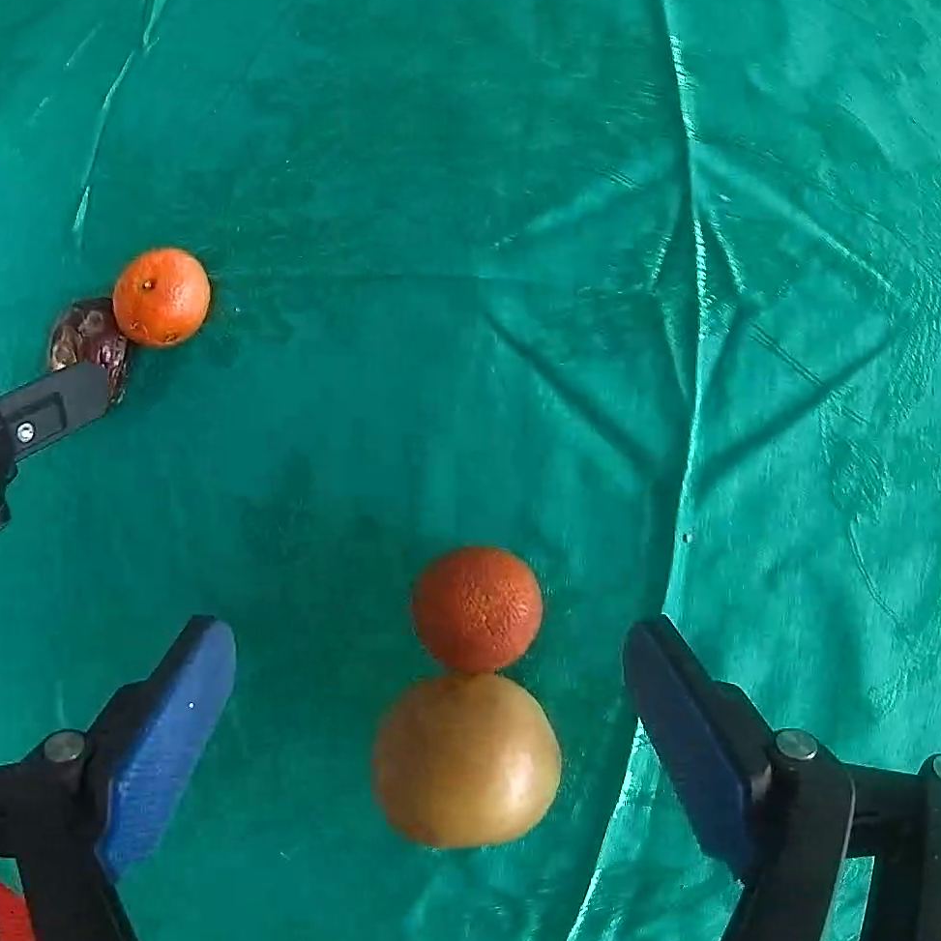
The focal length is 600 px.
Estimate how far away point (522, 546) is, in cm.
15.7
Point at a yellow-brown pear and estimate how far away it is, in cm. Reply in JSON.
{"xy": [466, 759], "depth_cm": 11.9}
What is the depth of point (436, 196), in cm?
16.2
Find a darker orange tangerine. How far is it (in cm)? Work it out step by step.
Location: (477, 607)
Opposite edges: (419, 637), (537, 581)
Size in pixels = sqrt((537 - 419)**2 + (637 - 581)**2) = 131 px
Real size ~ 3.1 cm
Distance = focal length * real size / size in pixels = 600 * 3.1 / 131 = 14.2 cm
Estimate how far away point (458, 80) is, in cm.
15.9
